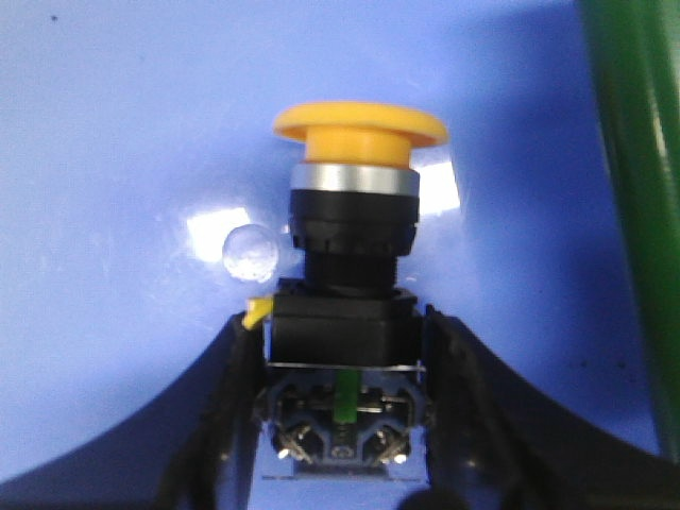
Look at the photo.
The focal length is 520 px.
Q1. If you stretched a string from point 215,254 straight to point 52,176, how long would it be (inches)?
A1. ~1.9 inches

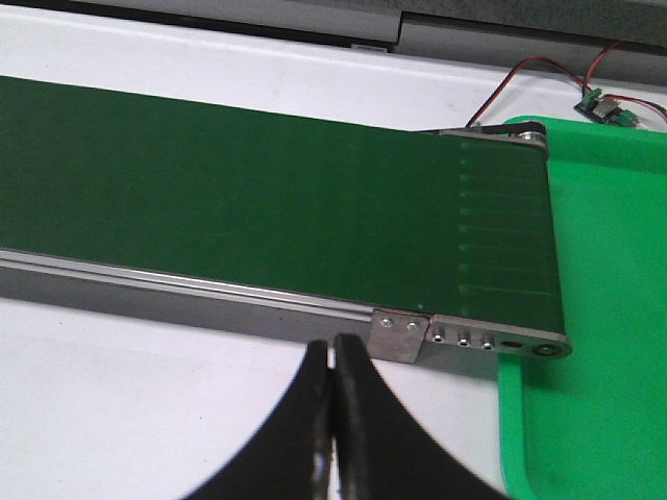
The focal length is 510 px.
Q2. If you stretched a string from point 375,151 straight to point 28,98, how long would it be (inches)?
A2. ~10.1 inches

